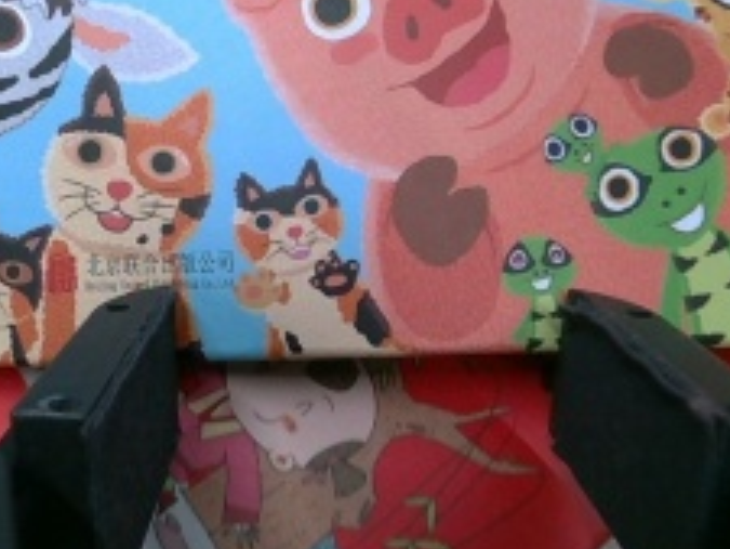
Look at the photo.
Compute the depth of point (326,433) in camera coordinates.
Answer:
109 mm.
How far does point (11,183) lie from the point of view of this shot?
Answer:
86 mm.
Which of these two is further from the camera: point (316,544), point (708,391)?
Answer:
Point (316,544).
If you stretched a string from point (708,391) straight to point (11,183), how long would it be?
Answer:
82 mm.
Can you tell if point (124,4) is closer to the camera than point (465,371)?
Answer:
Yep.
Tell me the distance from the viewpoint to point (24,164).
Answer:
86 mm.
